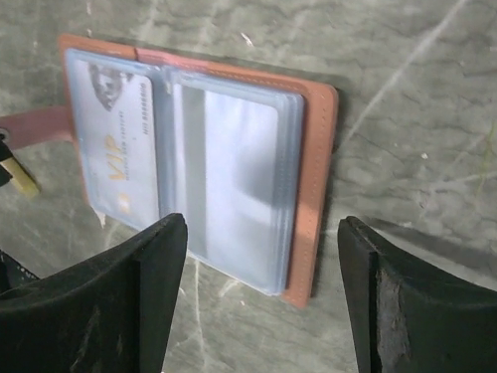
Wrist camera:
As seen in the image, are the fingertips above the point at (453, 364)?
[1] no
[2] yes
[2]

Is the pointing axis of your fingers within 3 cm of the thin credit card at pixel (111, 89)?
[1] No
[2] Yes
[1]

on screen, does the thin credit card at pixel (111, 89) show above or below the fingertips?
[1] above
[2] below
[1]

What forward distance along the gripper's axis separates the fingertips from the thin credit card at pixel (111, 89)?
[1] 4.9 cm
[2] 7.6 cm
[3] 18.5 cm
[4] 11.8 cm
[2]

